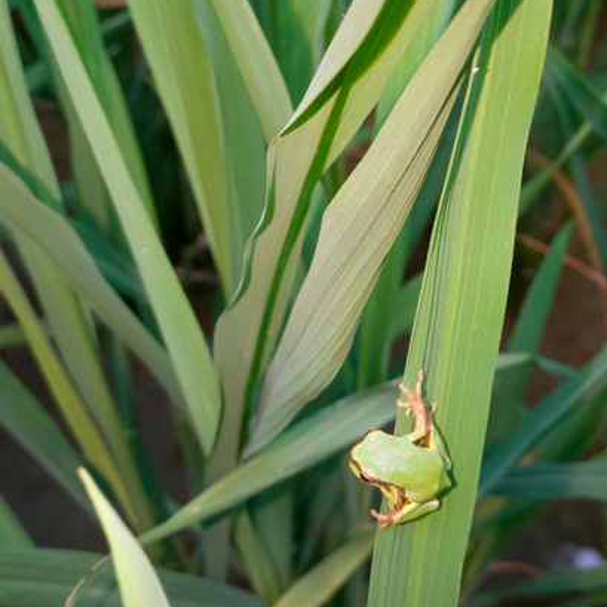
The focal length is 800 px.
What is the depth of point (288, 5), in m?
0.170
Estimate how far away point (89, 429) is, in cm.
21.2
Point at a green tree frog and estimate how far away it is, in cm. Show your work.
Location: (405, 462)
Edges: (398, 523), (420, 370)
Apparent span = √((420 − 398)² + (523 − 370)²) = 155 px
Real span ≈ 2.9 cm
Depth = focal length × real span / apparent span = 800 × 2.9 / 155 = 15.0 cm
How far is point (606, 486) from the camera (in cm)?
21.5
